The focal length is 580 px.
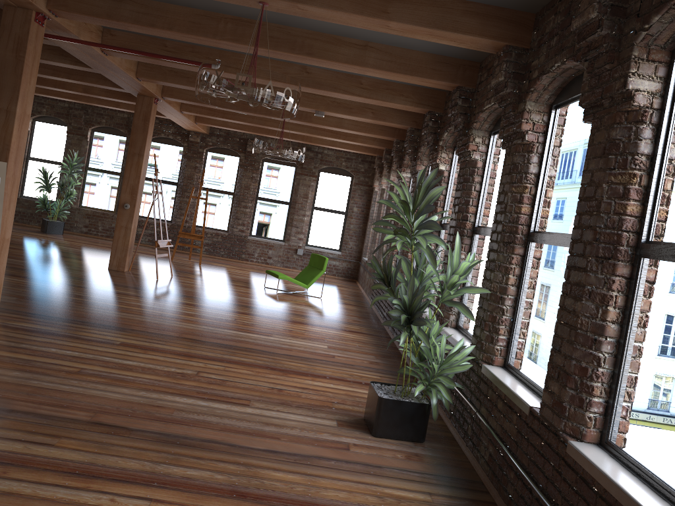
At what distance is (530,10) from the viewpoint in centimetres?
444

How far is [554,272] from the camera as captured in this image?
3861 millimetres

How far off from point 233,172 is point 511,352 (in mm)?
11793

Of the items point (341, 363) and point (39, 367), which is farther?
point (341, 363)

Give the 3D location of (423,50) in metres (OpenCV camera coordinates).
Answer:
(0.86, -1.77, 5.87)

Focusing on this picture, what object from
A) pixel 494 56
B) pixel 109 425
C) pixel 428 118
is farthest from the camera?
pixel 428 118

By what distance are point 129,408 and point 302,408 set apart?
4.46ft

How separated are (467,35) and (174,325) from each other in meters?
4.60

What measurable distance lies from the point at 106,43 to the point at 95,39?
196 millimetres

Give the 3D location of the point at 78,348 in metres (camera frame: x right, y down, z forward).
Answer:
(-2.37, 1.12, 5.33)

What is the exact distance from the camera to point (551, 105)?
4.37 meters

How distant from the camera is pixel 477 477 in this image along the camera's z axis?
13.1ft

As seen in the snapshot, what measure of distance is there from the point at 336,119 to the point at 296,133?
6.14 ft

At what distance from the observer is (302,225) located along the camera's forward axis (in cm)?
1513

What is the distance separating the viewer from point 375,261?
4556 mm

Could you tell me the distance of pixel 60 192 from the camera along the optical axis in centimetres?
1403

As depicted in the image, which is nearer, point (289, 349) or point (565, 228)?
point (565, 228)

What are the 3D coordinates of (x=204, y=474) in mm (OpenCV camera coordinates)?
(-771, 1434, 3374)

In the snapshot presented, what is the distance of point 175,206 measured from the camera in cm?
1503

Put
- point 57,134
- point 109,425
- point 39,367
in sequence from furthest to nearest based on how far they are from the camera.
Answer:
1. point 57,134
2. point 39,367
3. point 109,425

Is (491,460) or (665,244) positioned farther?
(491,460)

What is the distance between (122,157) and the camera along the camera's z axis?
1506cm

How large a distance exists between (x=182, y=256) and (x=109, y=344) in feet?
28.1
